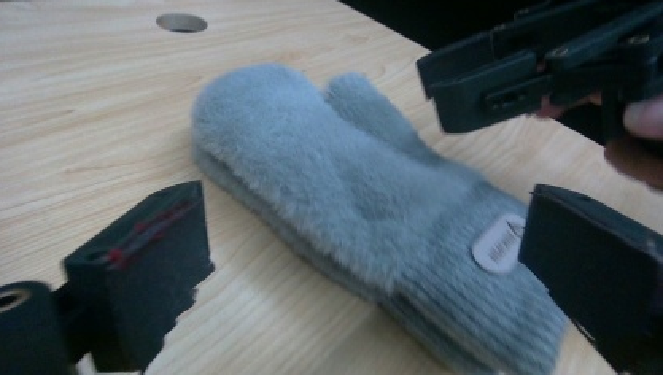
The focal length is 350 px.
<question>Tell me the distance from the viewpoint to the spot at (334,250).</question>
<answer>Roughly 16.1 centimetres</answer>
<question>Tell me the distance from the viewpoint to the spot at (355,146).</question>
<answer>Roughly 18.0 centimetres</answer>
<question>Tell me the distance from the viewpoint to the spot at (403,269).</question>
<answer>Roughly 15.1 centimetres</answer>
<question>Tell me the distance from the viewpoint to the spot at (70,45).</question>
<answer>Roughly 29.4 centimetres</answer>
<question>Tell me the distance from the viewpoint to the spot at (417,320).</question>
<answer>Roughly 15.9 centimetres</answer>
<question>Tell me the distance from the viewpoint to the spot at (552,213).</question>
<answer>Roughly 8.5 centimetres</answer>
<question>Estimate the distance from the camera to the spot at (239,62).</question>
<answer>Roughly 32.9 centimetres</answer>
